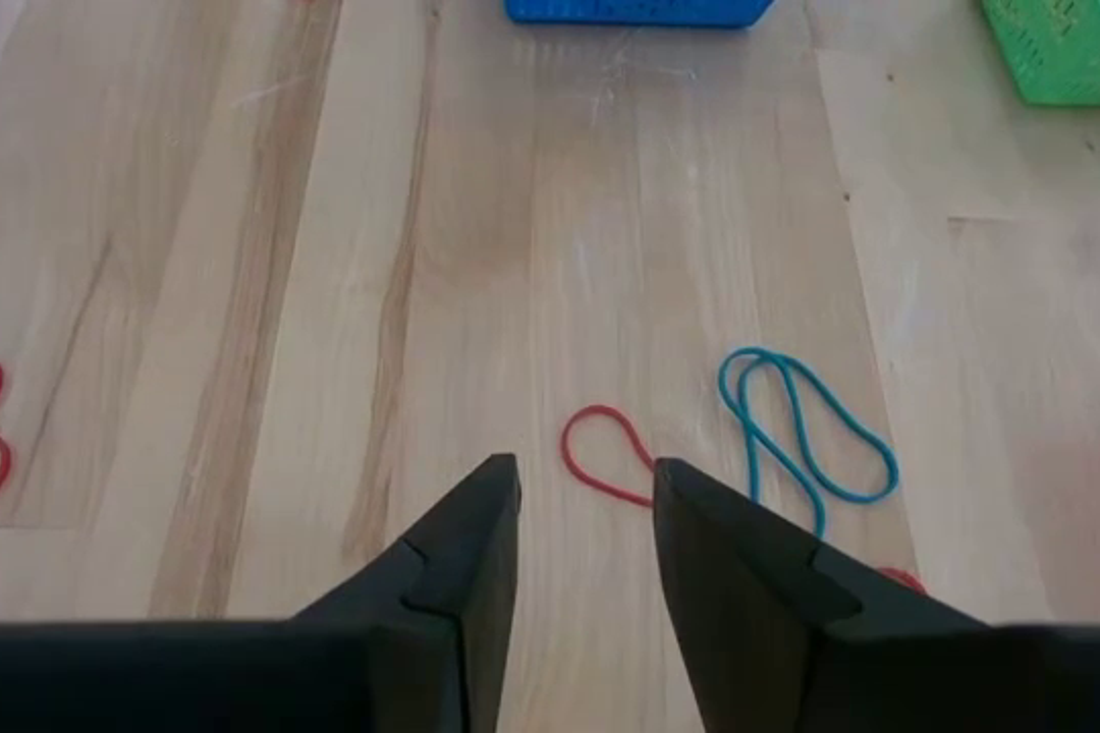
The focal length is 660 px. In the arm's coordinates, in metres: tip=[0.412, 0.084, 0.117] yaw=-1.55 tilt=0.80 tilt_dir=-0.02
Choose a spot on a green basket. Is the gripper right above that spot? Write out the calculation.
Green basket: pixel (1090, 58)
Where the gripper would land: (543, 582)
Gap right in the image ≈ 0.245 m
Gap up in the image ≈ 0.222 m
Image right, in the arm's axes = (cos(yaw), sin(yaw)) = (cos(-1.55), sin(-1.55)) = (0.021, -1.000)
Image up, in the arm's axes = (-sin(yaw), cos(yaw)) = (1.000, 0.021)
Move = gap right × image right + gap up × image up = 0.245 × (0.021, -1.000) + 0.222 × (1.000, 0.021) = (0.227, -0.240) m
New position = tip + move = (0.412, 0.084) + (0.227, -0.240) = (0.639, -0.156) m
Distance to move = √(0.227² + (-0.240)²) = 0.330 m
Lined up (within 0.02 m)? 0.330 ≥ 0.02, so no
